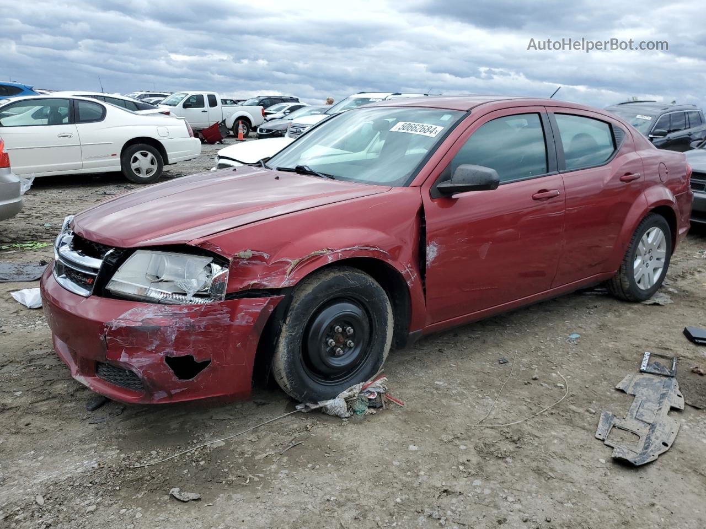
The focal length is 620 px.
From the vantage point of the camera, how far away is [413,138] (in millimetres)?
3748

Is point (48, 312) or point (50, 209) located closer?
point (48, 312)

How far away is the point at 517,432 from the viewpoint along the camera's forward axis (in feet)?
10.2

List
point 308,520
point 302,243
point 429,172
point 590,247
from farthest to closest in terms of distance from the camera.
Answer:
point 590,247
point 429,172
point 302,243
point 308,520

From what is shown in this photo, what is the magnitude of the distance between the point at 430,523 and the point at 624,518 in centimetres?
79

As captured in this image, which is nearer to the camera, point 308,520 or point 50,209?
point 308,520

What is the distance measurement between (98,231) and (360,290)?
4.32ft

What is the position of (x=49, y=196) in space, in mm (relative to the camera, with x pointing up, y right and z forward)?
(1049, -4706, 9688)

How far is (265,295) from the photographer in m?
2.84

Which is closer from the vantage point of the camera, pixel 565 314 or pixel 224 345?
pixel 224 345

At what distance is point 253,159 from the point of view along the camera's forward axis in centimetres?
721

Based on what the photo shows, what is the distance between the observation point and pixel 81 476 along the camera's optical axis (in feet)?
8.69

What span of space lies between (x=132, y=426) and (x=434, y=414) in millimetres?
1521

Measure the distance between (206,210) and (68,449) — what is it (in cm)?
128

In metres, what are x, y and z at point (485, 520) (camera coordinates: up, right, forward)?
(-1.00, 0.52, 2.45)

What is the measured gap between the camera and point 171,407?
324 centimetres

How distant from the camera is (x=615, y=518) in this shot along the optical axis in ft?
8.18

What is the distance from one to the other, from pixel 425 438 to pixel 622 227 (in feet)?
8.31

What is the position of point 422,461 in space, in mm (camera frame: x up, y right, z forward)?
(-891, 313, 2820)

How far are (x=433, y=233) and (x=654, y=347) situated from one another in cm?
200

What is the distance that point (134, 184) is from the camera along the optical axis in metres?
11.1

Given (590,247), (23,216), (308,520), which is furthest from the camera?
(23,216)

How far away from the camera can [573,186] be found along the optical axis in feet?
13.7
